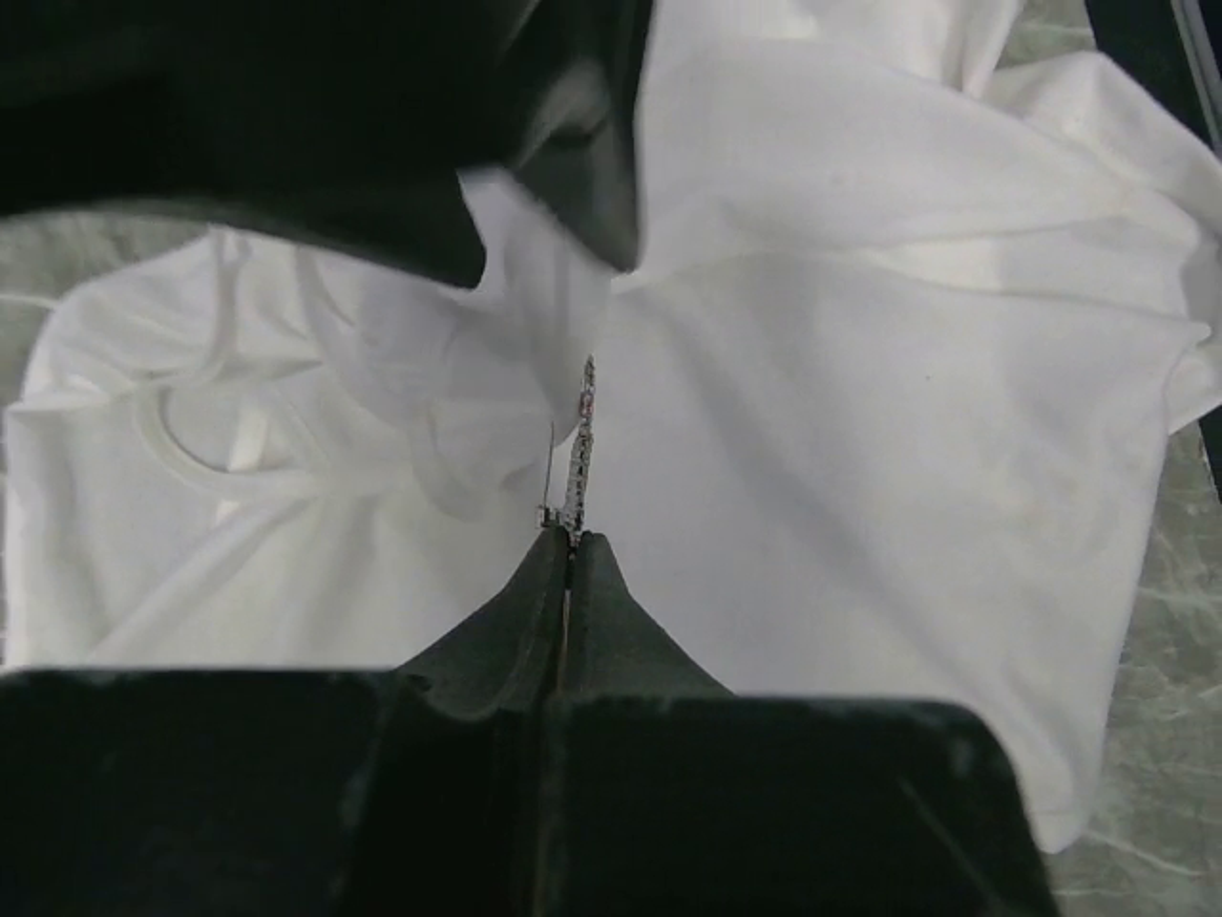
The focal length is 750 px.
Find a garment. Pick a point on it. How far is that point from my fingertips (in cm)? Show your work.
Where the fingertips would meet: pixel (578, 552), depth ≈ 14.9 cm
Garment: pixel (905, 348), depth ≈ 20.5 cm
Ahead = object depth − fingertip depth = 20.5 − 14.9 = 5.6 cm
Right of the fingertips ≈ 8.8 cm
Down from the fingertips ≈ -4.9 cm
Distance = √(ahead² + right² + down²) = √(5.6² + 8.8² + (-4.9)²) = 11.5 cm
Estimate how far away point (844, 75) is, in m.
0.209
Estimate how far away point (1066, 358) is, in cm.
19.8
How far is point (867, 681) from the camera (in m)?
0.204
